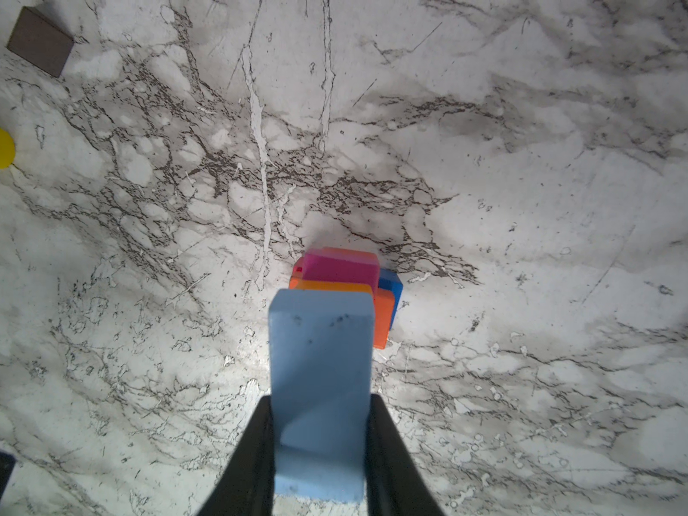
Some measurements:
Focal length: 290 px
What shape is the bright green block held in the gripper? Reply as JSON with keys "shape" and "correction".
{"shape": "rectangular", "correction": "the block in the gripper is light blue, not bright green"}
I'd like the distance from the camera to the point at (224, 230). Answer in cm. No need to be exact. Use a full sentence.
The range from the camera to the point at (224, 230) is 21cm.
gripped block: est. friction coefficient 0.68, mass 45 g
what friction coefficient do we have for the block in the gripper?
The estimated friction coefficient is 0.68.
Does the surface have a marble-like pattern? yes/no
Yes, it has grey marble-like veining.
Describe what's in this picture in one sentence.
A dark gripper holds a light blue block over a stack of colourful pieces on a grey and white marble-patterned surface, with a few other items at the left edge.
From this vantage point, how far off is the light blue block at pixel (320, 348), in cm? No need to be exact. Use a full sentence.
The light blue block at pixel (320, 348) has a depth from the camera of 8cm.
